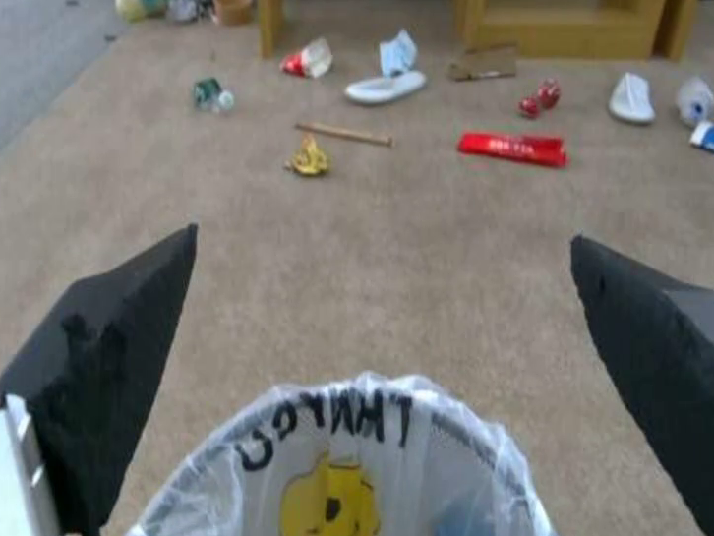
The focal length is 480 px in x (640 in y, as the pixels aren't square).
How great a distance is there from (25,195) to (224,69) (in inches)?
25.82

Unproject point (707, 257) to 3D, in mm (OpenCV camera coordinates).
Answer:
(621, -15, 854)

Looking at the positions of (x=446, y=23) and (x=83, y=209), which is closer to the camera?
(x=83, y=209)

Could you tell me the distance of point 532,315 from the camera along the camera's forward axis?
2.480 feet

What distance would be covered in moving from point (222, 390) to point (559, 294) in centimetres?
53.8

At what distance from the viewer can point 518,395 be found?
0.652 metres

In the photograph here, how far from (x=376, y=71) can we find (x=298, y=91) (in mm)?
259

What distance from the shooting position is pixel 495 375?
0.677 m

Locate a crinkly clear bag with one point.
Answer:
(327, 489)

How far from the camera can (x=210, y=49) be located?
158.3 centimetres

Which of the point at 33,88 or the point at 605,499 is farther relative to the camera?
the point at 33,88

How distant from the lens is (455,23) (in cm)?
177.2

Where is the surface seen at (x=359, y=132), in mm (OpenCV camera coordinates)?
(7, -249, 1170)

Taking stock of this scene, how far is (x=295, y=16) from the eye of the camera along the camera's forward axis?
72.16 inches

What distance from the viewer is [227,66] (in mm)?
1470

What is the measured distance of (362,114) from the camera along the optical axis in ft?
4.077

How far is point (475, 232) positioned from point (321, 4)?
4.400ft

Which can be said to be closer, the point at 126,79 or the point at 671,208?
the point at 671,208
